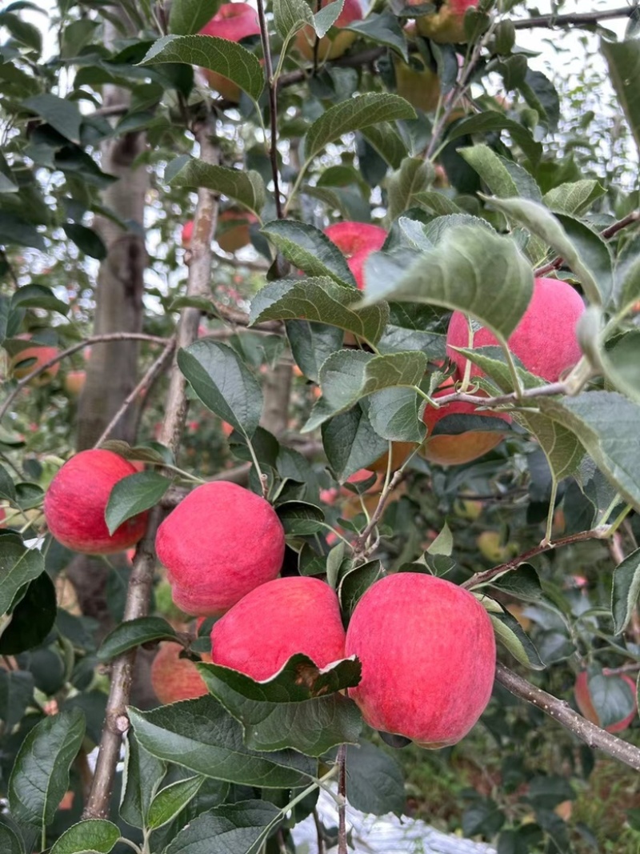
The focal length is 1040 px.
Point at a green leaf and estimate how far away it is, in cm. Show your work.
Position in the image: (214, 746)
Edge pixels: (129, 713), (306, 779)
Size in the image = √((306 − 129)² + (779 − 713)²) = 189 px
Actual size ≈ 8.6 cm
Distance = focal length × actual size / size in the image = 1040 × 8.6 / 189 = 47.3 cm
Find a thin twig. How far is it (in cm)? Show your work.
Position in the image: (534, 552)
Edge pixels: (460, 585), (609, 525)
Size in the image = √((609 − 460)² + (585 − 525)²) = 161 px
Actual size ≈ 8.0 cm
Distance = focal length × actual size / size in the image = 1040 × 8.0 / 161 = 51.7 cm
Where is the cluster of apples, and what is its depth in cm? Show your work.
Position in the image: (290, 613)
Edge pixels: (48, 490), (488, 699)
Size in the image = √((488 − 48)² + (699 − 490)²) = 487 px
Actual size ≈ 23.8 cm
Distance = focal length × actual size / size in the image = 1040 × 23.8 / 487 = 50.8 cm
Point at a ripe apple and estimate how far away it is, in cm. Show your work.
Position in the image: (422, 658)
Edge pixels: (403, 572), (440, 747)
Size in the image = √((440 − 403)² + (747 − 572)²) = 179 px
Actual size ≈ 8.2 cm
Distance = focal length × actual size / size in the image = 1040 × 8.2 / 179 = 47.6 cm
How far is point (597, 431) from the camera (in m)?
0.383
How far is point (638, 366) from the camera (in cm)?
37.2
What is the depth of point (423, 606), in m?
0.481
